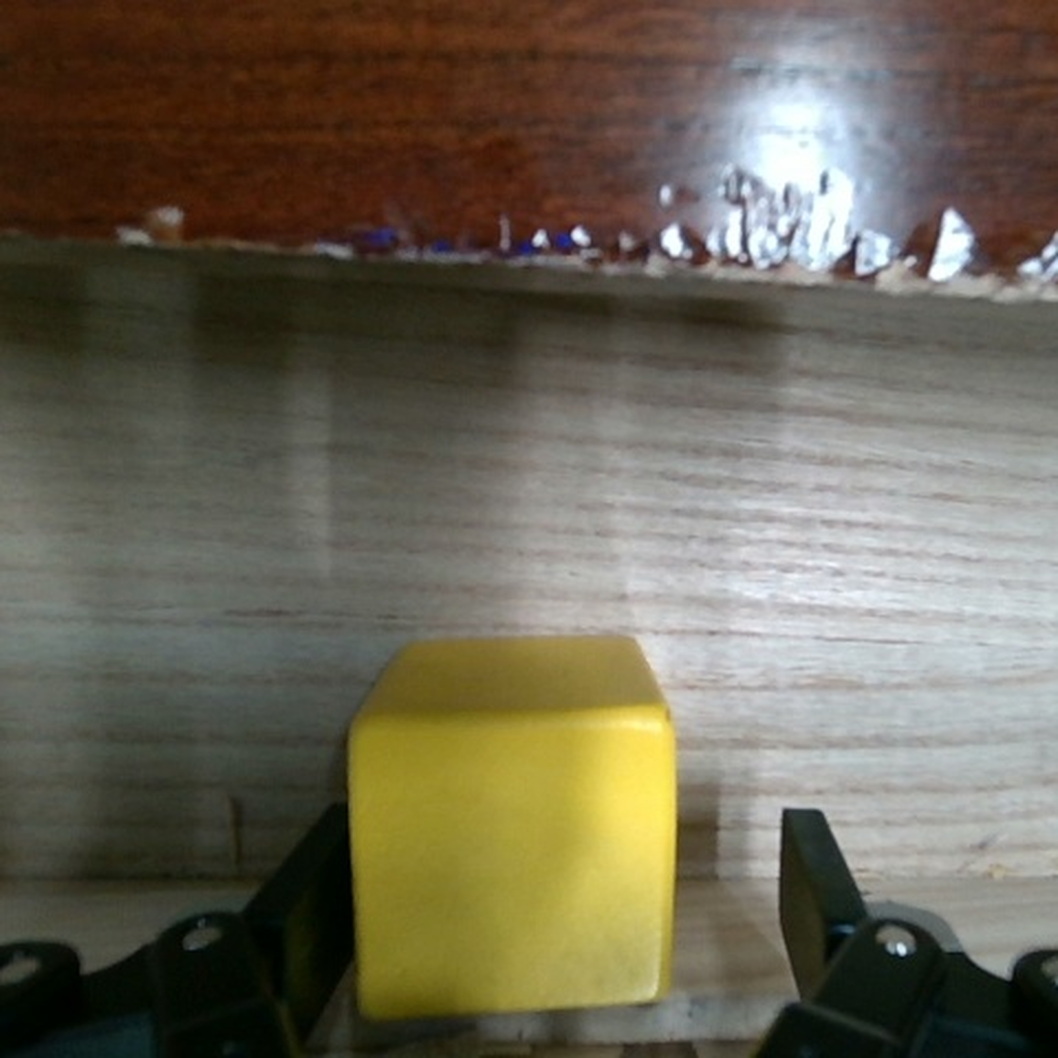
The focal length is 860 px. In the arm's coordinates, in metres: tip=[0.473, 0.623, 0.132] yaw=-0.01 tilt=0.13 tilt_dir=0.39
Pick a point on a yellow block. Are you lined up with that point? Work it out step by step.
Yellow block: at (514, 849)
Going straight down, the gripper lands at: (584, 842)
Offset right in the image ≈ -0.013 m
Offset up in the image ≈ 0.015 m
Image right, in the arm's axes = (cos(yaw), sin(yaw)) = (cos(-0.01), sin(-0.01)) = (1.000, -0.010)
Image up, in the arm's axes = (-sin(yaw), cos(yaw)) = (0.010, 1.000)
Move = offset right × image right + offset up × image up = -0.013 × (1.000, -0.010) + 0.015 × (0.010, 1.000) = (-0.013, 0.015) m
New position = tip + move = (0.473, 0.623) + (-0.013, 0.015) = (0.460, 0.638) m
Distance to move = √((-0.013)² + 0.015²) = 0.01985 m
Lined up (within 0.02 m)? 0.01985 < 0.02, so yes
